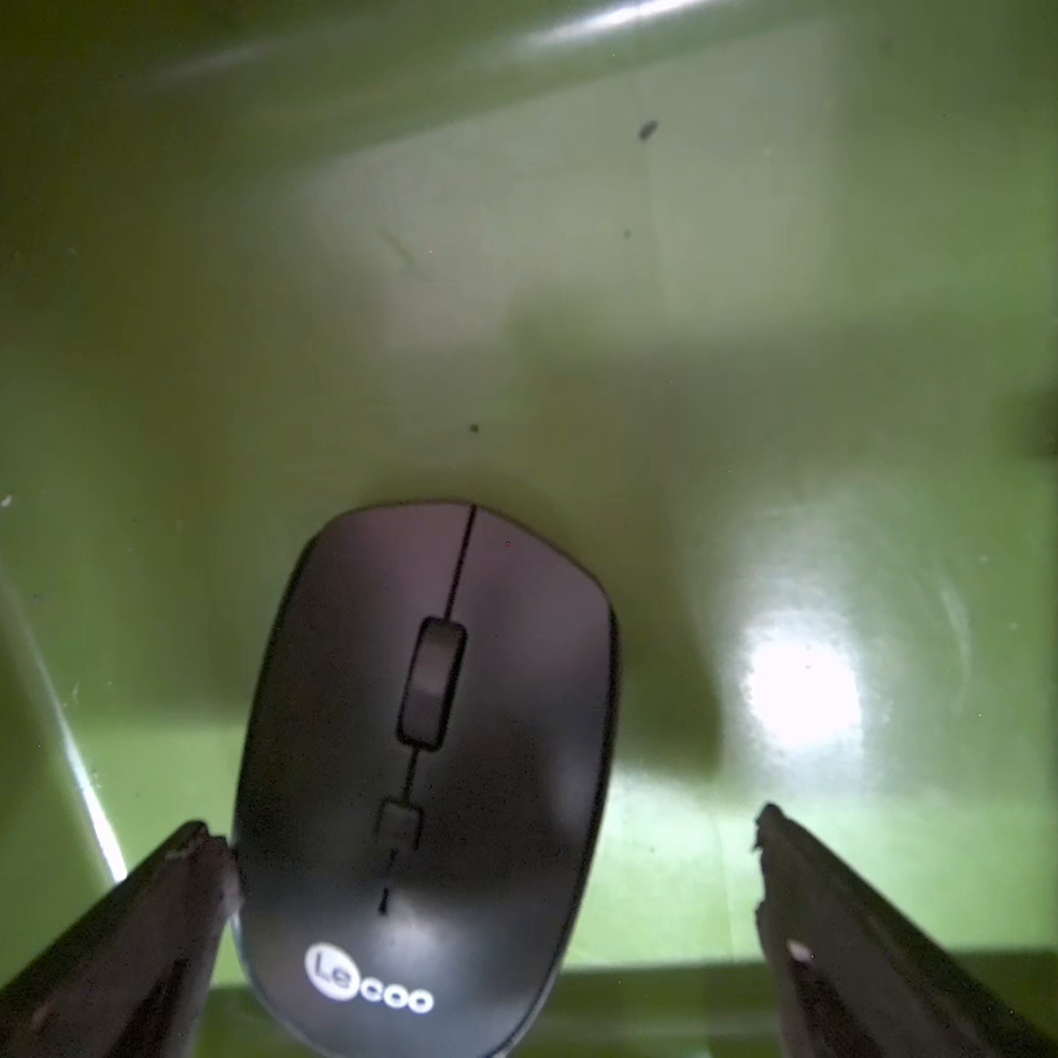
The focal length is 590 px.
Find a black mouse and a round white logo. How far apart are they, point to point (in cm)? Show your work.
Black mouse: pixel (425, 762), depth ≈ 9.8 cm
Round white logo: pixel (331, 967), depth ≈ 10.4 cm
Difference across the image ≈ 4.0 cm
Depth difference = 10.4 - 9.8 = 0.6 cm
Total distance = √(difference across the image² + depth difference²) = √(4.0² + 0.6²) = 4.0 cm
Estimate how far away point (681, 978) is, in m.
0.125
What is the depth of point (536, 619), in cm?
9.7
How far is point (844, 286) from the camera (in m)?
0.091
